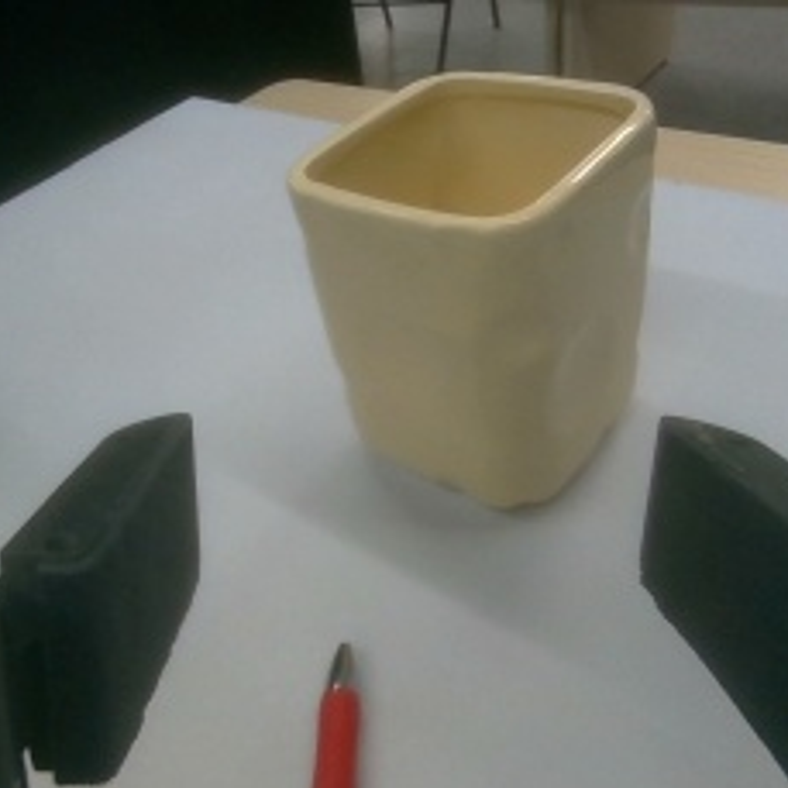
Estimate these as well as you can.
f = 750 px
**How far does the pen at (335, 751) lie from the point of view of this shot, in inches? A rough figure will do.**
Roughly 8 inches from the viewpoint.

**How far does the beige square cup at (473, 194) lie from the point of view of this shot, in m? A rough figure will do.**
Estimated at 0.26 metres.

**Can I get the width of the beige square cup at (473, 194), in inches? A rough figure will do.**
4 inches or so.

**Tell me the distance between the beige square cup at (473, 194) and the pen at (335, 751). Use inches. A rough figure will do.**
Somewhere around 7 inches.

